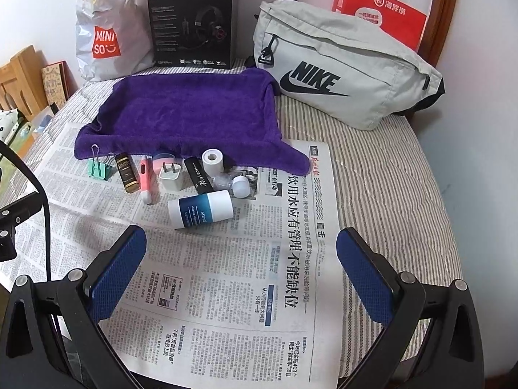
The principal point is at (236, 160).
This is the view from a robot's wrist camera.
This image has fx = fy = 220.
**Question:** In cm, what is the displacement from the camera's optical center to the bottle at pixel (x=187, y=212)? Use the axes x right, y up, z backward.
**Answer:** (-6.2, -5.6, -24.7)

